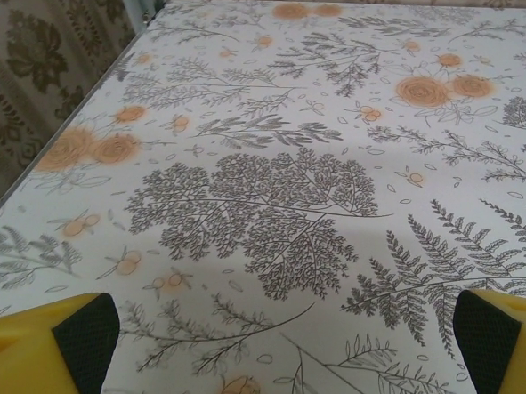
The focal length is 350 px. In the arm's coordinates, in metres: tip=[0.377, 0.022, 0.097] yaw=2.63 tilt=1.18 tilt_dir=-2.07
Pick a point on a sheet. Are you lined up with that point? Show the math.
Sheet: at (286, 182)
Going straight down, the gripper lands at: (290, 378)
Offset right in the picture ≈ -0.001 m
Offset up in the picture ≈ 0.113 m
Picture right, in the arm's axes = (cos(yaw), sin(yaw)) = (cos(2.63), sin(2.63)) = (-0.872, 0.490)
Picture up, in the arm's axes = (-sin(yaw), cos(yaw)) = (-0.490, -0.872)
Move = offset right × picture right + offset up × picture up = -0.001 × (-0.872, 0.490) + 0.113 × (-0.490, -0.872) = (-0.054, -0.099) m
Target = tip + move = (0.377, 0.022) + (-0.054, -0.099) = (0.323, -0.077) m
Distance to move = √((-0.054)² + (-0.099)²) = 0.113 m
Lined up (within 0.02 m)? 0.113 ≥ 0.02, so no
